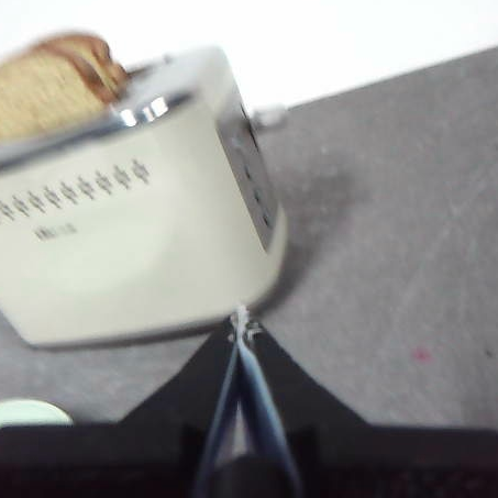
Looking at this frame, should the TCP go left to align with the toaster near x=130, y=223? Yep
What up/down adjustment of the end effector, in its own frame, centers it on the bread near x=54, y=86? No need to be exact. Up 4 cm
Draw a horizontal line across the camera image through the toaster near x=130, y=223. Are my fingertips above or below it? Below
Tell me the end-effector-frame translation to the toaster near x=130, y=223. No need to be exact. Left 7 cm, down 4 cm, forward 20 cm
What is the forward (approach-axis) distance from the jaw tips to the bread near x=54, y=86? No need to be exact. Approximately 25 cm
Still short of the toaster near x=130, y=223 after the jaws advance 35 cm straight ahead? Nope
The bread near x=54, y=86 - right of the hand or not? Nope
